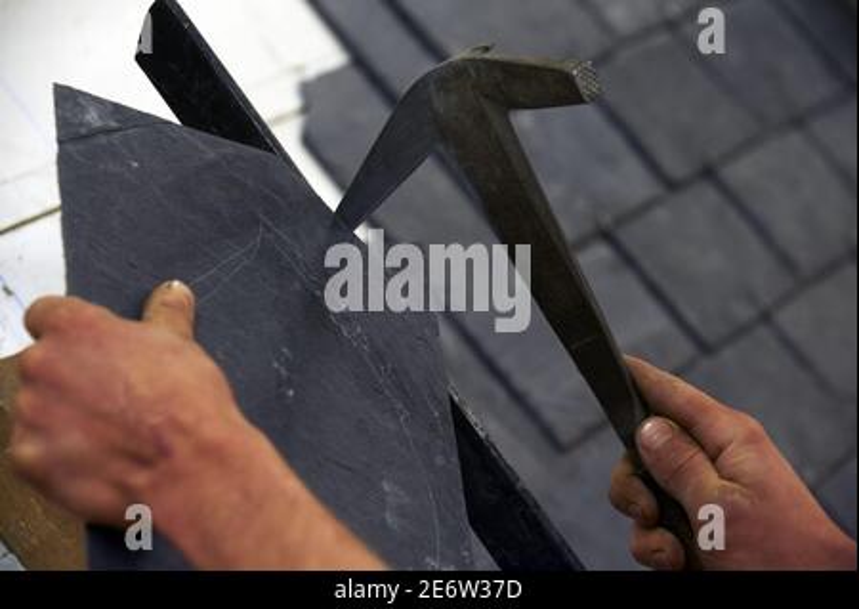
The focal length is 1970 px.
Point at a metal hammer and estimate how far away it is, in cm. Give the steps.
Pixel: (514, 205)
Edges: (438, 67), (693, 567)
Size in the image = sqrt((693 - 438)**2 + (567 - 67)**2) = 561 px
Physical size ~ 24.6 cm
Depth = focal length * physical size / size in the image = 1970 * 24.6 / 561 = 86.4 cm
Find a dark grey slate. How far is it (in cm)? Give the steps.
Pixel: (268, 321)
Edges: (62, 88), (466, 566)
Size in the image = sqrt((466 - 62)**2 + (566 - 88)**2) = 626 px
Physical size ~ 27.9 cm
Depth = focal length * physical size / size in the image = 1970 * 27.9 / 626 = 87.8 cm
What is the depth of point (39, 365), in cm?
75.7
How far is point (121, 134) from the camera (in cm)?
88.4
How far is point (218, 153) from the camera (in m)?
0.92
